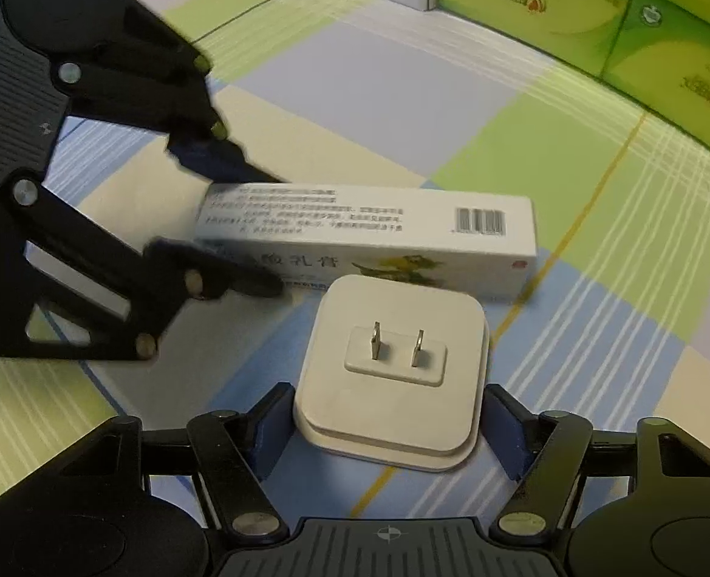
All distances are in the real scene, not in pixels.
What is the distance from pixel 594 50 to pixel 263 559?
0.990ft

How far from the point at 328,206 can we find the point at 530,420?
9.9cm

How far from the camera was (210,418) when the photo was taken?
0.100 meters

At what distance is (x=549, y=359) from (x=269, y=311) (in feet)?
0.375

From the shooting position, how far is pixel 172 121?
139 mm

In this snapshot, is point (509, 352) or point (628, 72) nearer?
point (509, 352)

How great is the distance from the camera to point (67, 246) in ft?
0.347

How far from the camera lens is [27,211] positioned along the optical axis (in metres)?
0.096

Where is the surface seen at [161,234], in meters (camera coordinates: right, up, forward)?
(-0.095, 0.026, 0.207)

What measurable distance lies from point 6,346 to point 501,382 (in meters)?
0.163

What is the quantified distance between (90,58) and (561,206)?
207mm

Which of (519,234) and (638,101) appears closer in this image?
(519,234)

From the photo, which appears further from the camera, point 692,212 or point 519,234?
point 692,212

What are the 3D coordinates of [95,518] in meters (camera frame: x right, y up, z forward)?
(-0.039, -0.034, 0.053)

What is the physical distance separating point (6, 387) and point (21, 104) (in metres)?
0.150

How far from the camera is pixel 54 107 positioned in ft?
0.335

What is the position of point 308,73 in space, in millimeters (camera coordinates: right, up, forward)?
(-30, 131, 256)

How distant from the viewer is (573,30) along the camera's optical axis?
0.749ft

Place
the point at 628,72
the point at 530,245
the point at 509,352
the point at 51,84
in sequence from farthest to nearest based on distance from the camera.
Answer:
the point at 628,72 → the point at 509,352 → the point at 530,245 → the point at 51,84

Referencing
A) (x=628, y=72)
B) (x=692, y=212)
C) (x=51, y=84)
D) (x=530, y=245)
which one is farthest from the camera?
(x=628, y=72)

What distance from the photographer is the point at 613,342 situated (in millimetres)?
168

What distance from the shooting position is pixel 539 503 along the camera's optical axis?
6.0 centimetres

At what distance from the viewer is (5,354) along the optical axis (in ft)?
0.286
